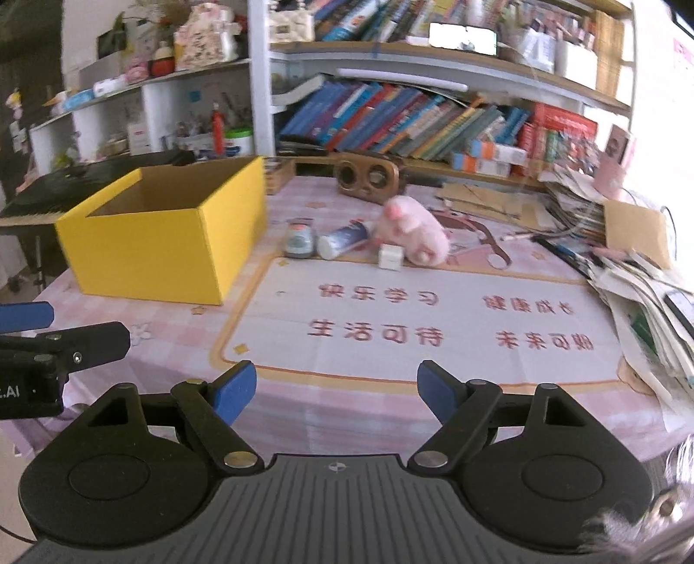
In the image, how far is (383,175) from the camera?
0.558 meters

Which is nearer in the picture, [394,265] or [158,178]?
[394,265]

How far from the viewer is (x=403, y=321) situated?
336 mm

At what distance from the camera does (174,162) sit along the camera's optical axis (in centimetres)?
72.8

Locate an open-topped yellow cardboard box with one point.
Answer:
(161,256)

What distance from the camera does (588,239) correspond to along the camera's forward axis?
1.573 ft

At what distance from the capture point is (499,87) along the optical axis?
2.209 feet

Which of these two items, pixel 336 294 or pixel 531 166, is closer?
pixel 336 294

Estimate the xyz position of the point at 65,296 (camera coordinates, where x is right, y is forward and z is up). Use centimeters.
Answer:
(-40.5, 36.3, -1.2)

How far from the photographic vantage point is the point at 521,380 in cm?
26.5

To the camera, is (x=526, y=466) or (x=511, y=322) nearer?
(x=526, y=466)

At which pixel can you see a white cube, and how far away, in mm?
[389,257], 404 mm

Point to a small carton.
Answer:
(638, 243)

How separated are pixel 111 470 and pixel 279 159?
2.485 feet

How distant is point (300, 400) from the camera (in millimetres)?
259

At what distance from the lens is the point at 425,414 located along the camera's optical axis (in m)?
0.247

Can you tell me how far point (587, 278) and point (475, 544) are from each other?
53.9cm

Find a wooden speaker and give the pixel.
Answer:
(369,178)

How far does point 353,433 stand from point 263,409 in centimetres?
8.3

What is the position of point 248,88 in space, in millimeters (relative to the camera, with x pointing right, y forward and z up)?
(-283, 890, 655)

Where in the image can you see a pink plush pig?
(412, 230)

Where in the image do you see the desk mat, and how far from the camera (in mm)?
[434, 325], 330 mm

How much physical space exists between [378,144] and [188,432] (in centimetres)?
81.4
